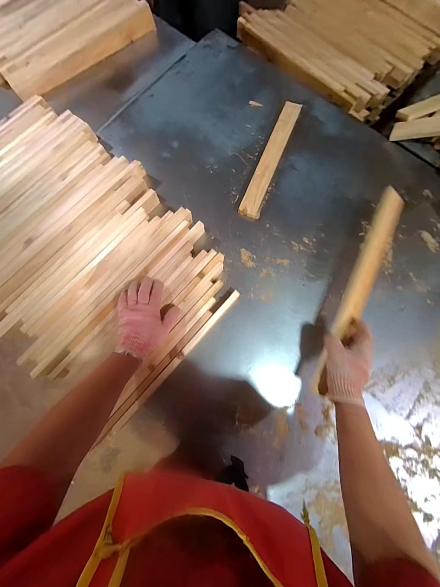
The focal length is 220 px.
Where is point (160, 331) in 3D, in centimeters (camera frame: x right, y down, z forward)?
(-12.9, 8.4, 48.1)

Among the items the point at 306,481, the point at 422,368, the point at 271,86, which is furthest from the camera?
the point at 271,86

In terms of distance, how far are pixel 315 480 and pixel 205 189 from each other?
2.575 ft

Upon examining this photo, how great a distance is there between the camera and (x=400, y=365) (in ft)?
1.803

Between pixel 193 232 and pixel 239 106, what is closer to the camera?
pixel 193 232

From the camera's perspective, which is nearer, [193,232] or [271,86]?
[193,232]

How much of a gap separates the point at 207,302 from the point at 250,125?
0.576 meters

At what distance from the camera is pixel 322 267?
1.951 feet

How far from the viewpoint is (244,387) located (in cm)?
54.7

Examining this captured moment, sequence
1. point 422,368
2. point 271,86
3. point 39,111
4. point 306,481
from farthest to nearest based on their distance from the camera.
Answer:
point 271,86, point 39,111, point 422,368, point 306,481

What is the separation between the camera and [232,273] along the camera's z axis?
586 mm

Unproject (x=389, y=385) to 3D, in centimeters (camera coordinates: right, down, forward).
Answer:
(41.5, 22.6, 54.1)

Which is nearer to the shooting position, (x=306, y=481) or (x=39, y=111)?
(x=306, y=481)

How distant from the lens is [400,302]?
578 mm

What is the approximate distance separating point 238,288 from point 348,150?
535 millimetres

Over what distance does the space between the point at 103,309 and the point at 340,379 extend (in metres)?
0.531

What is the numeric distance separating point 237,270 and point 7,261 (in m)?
0.587

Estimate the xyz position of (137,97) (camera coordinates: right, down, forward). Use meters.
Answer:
(-0.263, -0.623, 0.703)

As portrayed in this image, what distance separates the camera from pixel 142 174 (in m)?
0.622

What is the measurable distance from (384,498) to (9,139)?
114.1 cm

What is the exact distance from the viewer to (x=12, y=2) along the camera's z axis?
701 mm

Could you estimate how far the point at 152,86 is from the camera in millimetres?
714

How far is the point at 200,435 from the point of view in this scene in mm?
531
